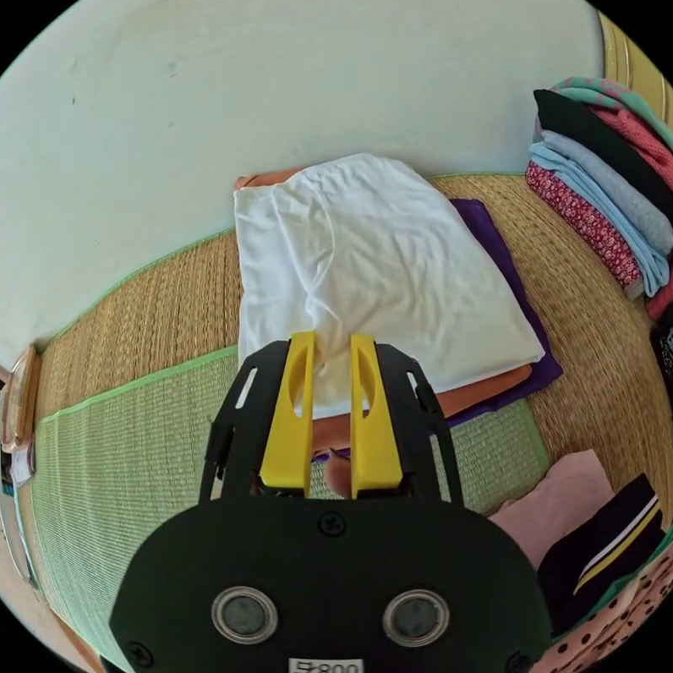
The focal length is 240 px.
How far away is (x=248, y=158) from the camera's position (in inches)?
12.87

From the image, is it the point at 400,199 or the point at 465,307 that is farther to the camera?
the point at 400,199

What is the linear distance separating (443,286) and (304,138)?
0.354 meters

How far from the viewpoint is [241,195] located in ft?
1.054

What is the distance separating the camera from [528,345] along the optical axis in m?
0.170

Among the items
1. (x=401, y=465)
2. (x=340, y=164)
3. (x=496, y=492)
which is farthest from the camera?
(x=340, y=164)

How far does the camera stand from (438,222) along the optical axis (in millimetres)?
241

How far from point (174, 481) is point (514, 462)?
38.3 centimetres

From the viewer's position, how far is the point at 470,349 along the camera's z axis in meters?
0.174

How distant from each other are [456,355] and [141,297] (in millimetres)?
525

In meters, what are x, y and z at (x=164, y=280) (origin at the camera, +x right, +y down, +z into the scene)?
(-0.330, -0.109, 0.382)

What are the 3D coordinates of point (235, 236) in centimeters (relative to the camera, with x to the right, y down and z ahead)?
(-19.0, -19.0, 40.6)

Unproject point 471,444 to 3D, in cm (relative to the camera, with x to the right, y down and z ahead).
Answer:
(13.2, 10.4, 19.8)

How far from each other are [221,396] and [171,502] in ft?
0.512

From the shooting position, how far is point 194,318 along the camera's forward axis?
0.327 metres

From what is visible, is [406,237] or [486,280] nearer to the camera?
[486,280]

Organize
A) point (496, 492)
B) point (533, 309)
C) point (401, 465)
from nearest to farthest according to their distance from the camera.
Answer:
point (401, 465), point (496, 492), point (533, 309)

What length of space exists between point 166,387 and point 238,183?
0.354 metres

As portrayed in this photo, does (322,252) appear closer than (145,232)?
Yes

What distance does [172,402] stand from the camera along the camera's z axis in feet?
0.878

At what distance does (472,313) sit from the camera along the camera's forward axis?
0.612 ft

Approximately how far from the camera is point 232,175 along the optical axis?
34.3 centimetres

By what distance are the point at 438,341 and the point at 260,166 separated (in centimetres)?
40.7
